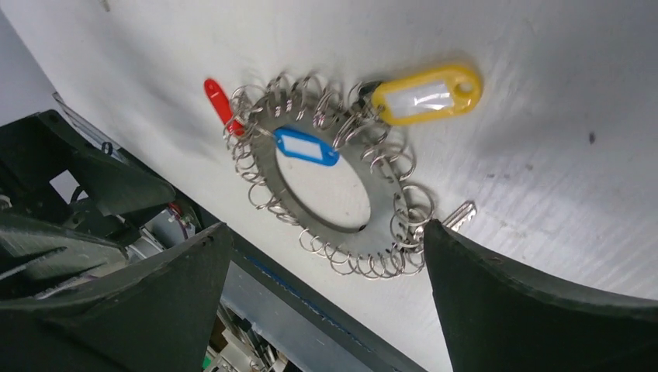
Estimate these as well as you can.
Picture-wise, is the small blue-headed key located at (308, 148) up or down from the bare silver key blade? Return JSON.
Answer:
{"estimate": "up"}
So, the yellow-headed key located at (426, 93) or the red-headed key located at (217, 100), which would you say is farther from the gripper's fingertips? Return JSON.
Answer:
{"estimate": "red-headed key"}
Which way, left or right, should the small blue-headed key located at (308, 148) be dragged across the image to reach the bare silver key blade? Return JSON.
Answer:
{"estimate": "right"}
